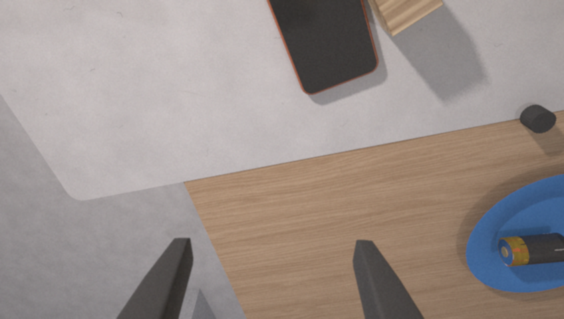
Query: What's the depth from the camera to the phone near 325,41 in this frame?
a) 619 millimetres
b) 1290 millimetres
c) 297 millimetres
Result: c
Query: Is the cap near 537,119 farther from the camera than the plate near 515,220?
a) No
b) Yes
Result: a
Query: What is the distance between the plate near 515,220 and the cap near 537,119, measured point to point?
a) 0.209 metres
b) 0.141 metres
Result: b
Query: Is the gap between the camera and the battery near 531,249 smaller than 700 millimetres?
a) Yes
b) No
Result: a
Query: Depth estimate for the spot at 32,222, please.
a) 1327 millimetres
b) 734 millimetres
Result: a
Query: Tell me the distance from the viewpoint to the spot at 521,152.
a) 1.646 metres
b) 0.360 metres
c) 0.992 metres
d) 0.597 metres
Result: b
